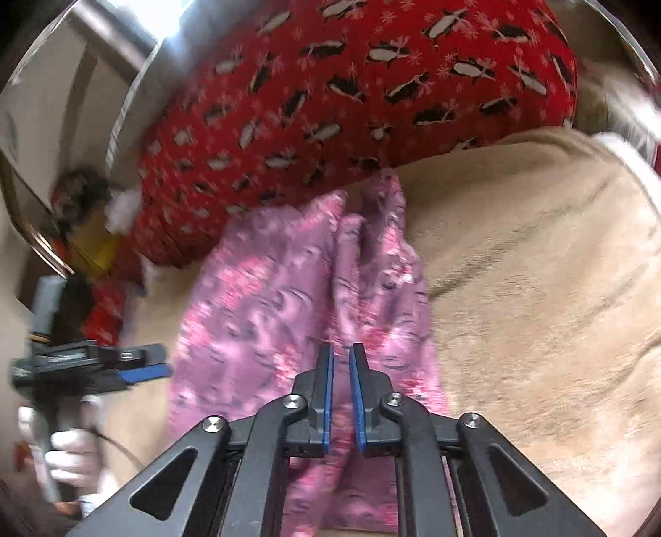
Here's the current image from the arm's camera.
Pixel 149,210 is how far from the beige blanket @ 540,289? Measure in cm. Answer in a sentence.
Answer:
Between the beige blanket @ 540,289 and pixel 149,210, the distance is 64.3 cm.
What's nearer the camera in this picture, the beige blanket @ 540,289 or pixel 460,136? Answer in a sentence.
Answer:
For the beige blanket @ 540,289 versus pixel 460,136, closer to the camera is the beige blanket @ 540,289.
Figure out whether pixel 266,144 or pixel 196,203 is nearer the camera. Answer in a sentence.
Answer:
Out of pixel 196,203 and pixel 266,144, closest to the camera is pixel 266,144.
